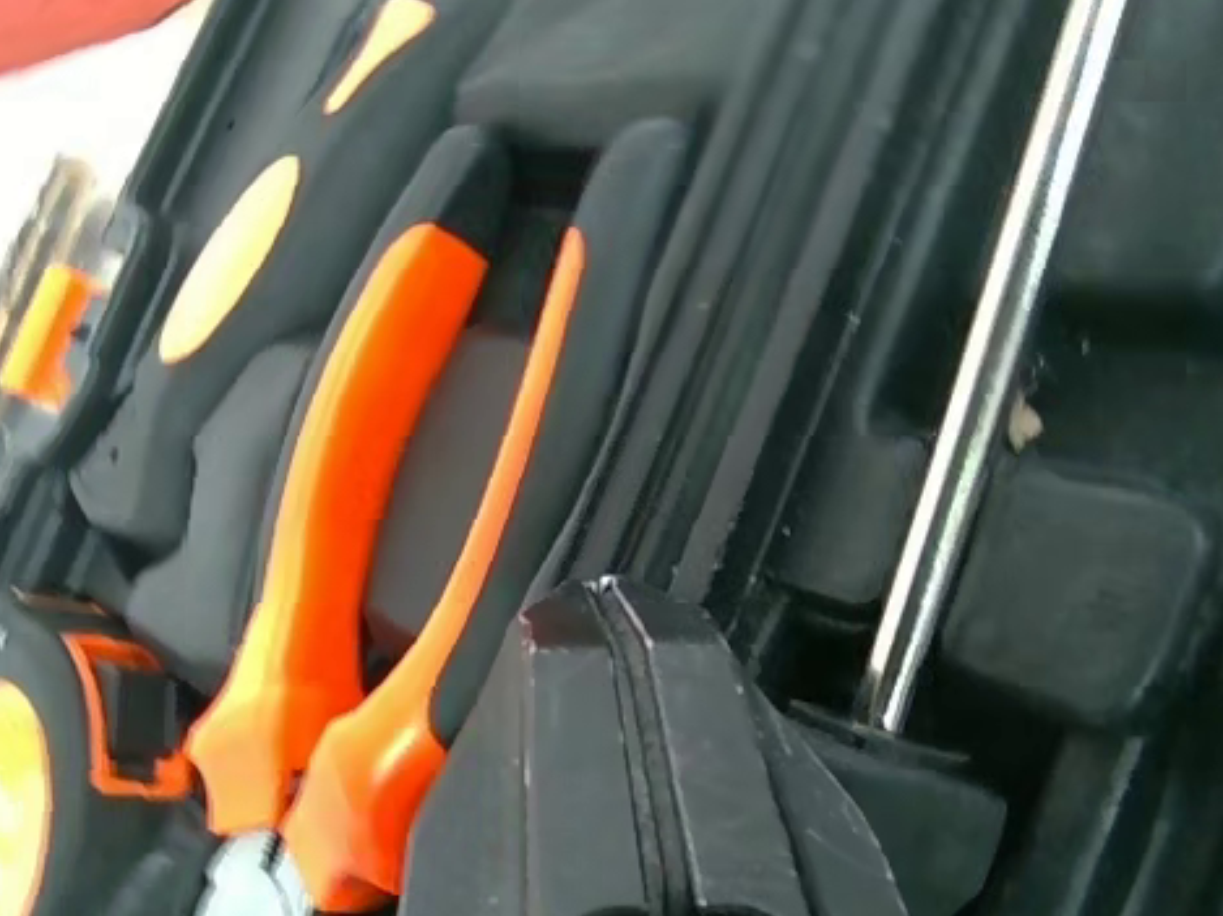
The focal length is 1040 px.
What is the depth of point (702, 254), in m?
0.103
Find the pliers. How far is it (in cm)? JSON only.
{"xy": [319, 771], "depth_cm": 11.1}
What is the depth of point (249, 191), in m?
0.169
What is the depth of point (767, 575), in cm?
9.8
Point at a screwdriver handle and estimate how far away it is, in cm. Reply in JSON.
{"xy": [376, 763], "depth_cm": 10.5}
